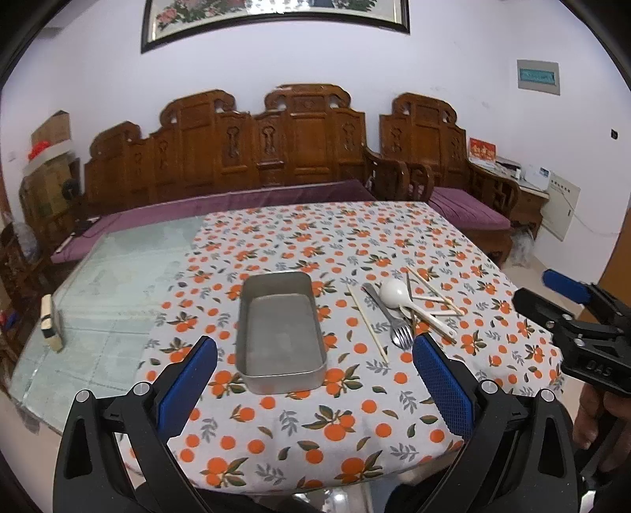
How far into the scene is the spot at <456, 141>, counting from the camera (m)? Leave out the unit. 1.356
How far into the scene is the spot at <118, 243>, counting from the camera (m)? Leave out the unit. 0.676
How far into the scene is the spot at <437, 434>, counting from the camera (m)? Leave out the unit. 0.237
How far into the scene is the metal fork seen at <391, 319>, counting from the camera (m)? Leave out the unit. 0.406
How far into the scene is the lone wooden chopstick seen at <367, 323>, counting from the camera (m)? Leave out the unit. 0.406
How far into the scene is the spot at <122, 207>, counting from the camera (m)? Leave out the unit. 1.281
